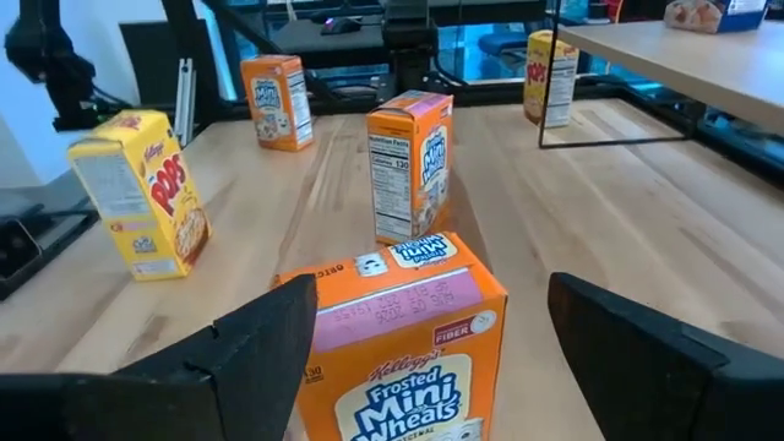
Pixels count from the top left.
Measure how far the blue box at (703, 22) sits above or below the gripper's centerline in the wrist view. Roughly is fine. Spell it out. Up: ten centimetres
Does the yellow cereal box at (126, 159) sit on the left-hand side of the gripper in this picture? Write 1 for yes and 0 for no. 1
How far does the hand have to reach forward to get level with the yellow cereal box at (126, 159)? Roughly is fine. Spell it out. Eighteen centimetres
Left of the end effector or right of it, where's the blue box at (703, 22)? Right
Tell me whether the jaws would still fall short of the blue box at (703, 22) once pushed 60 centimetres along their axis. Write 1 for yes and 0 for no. 0
